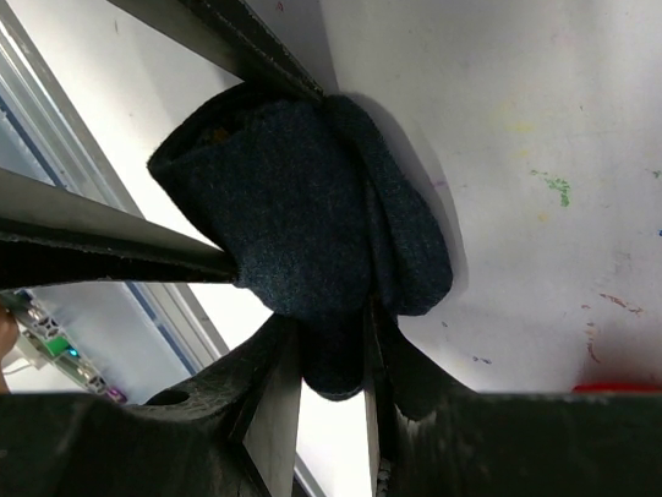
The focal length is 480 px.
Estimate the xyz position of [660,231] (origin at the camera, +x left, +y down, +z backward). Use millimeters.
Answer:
(-64, -3, -91)

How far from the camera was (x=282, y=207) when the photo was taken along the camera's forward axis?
11.3 cm

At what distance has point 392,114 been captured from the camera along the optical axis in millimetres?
115

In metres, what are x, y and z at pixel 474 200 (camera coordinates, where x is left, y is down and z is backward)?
(-0.035, -0.012, -0.115)

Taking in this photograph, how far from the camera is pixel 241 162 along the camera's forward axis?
0.108 m

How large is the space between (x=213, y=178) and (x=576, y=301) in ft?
0.296

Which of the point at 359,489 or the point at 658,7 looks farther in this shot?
the point at 359,489

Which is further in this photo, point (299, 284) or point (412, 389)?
point (299, 284)

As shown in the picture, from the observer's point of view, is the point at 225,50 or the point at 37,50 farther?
the point at 37,50

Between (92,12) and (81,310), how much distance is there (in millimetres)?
414

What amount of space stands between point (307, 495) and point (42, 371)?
2.429 ft

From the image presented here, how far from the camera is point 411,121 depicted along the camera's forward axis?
0.113m

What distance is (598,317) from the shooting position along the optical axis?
111 mm

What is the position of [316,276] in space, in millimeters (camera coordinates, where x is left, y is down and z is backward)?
(4, 7, -120)

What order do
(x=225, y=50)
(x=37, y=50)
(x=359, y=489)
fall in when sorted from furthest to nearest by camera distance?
1. (x=359, y=489)
2. (x=37, y=50)
3. (x=225, y=50)

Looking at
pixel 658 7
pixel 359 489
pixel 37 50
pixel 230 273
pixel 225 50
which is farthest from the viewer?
pixel 359 489

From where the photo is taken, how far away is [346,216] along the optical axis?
12.0 centimetres

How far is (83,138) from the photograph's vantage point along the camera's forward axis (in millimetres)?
244

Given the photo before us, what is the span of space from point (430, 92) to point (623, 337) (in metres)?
0.073

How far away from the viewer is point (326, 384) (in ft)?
0.444

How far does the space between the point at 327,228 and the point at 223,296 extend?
0.149 meters

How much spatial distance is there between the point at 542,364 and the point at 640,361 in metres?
0.026

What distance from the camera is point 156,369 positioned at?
0.454 m
